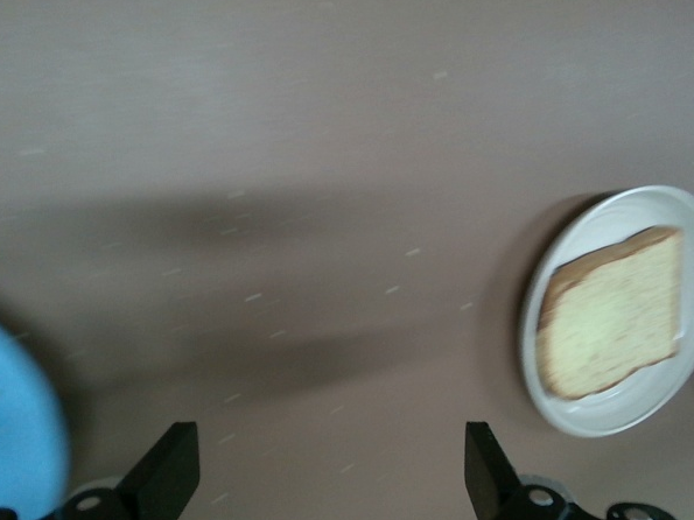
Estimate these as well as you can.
The bread slice lies roughly 27.5 cm from the fingertips.
Aligning the claw with the blue plate @ (27, 456) in the gripper's own frame takes 15.6 cm to the left and 4.1 cm down.
The fingertips would draw even with the blue plate @ (27, 456) after a forward move of 5.5 cm.
